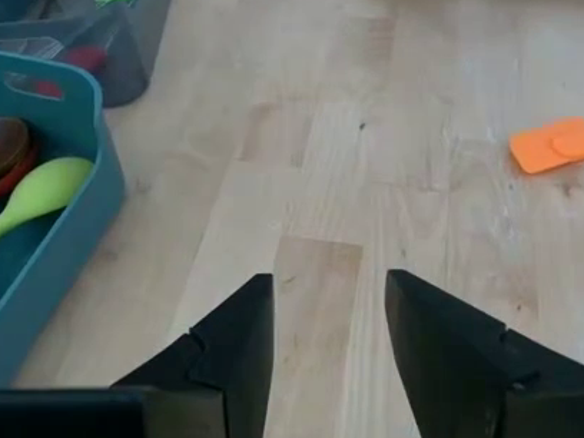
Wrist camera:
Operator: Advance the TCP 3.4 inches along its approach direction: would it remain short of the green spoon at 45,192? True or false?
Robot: true
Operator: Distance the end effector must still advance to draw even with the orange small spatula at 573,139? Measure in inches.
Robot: 7.4
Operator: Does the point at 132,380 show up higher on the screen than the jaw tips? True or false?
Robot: false
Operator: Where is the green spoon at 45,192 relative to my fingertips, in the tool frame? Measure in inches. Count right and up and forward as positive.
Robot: (-6.0, -1.2, 6.4)
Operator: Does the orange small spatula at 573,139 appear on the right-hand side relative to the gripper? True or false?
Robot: true
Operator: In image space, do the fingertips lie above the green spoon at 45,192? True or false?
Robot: false
